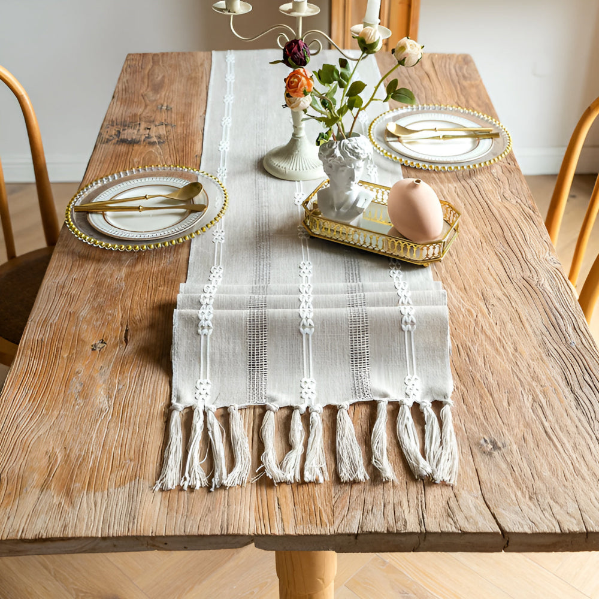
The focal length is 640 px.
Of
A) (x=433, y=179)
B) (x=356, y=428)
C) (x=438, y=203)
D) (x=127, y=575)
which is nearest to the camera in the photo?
(x=356, y=428)

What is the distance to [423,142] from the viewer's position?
1212 millimetres

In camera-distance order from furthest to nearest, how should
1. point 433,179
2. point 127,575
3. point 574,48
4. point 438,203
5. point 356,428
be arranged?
point 574,48 > point 127,575 > point 433,179 > point 438,203 > point 356,428

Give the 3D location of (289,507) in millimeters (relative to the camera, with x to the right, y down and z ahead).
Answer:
(-10, 219, 672)

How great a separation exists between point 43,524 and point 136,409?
0.17 m

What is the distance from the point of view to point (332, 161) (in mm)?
945

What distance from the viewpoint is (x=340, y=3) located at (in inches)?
79.0

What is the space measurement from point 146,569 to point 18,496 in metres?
0.81

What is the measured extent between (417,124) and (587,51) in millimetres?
1457

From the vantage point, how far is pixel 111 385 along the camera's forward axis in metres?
0.80

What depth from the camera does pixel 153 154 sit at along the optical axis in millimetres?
1224

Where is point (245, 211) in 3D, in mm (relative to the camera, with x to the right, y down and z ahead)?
(-90, -147, 1071)

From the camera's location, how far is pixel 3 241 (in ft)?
7.64

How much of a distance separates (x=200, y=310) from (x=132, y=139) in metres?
0.58

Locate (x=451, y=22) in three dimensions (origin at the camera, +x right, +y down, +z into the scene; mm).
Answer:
(539, -980, 2256)

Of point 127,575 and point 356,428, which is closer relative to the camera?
point 356,428

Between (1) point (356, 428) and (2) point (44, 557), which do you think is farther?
(2) point (44, 557)

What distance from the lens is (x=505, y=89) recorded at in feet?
7.95

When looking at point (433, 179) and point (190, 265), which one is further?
point (433, 179)

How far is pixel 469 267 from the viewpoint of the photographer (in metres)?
0.96

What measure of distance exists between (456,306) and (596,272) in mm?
424

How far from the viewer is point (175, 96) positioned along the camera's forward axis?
4.65 ft

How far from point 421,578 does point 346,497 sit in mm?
818
